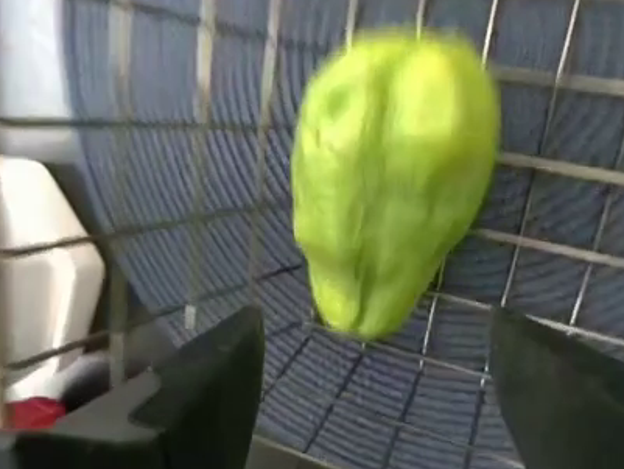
Prompt: What's the hand-relative offset to the green pepper located at [392, 181]? Tell me briefly.
Response: Move 0.7cm right, 2.3cm up and 3.8cm forward.

